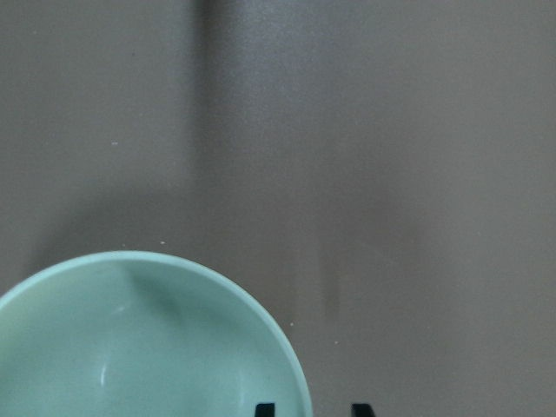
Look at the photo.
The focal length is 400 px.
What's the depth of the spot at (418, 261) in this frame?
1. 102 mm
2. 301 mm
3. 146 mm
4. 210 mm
4
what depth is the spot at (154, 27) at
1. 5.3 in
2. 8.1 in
2
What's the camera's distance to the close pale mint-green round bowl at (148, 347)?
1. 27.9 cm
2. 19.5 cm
2
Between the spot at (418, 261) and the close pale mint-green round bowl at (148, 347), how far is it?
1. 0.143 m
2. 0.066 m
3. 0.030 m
1
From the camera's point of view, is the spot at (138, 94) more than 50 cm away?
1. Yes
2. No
2
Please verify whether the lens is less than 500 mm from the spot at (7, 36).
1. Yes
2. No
1
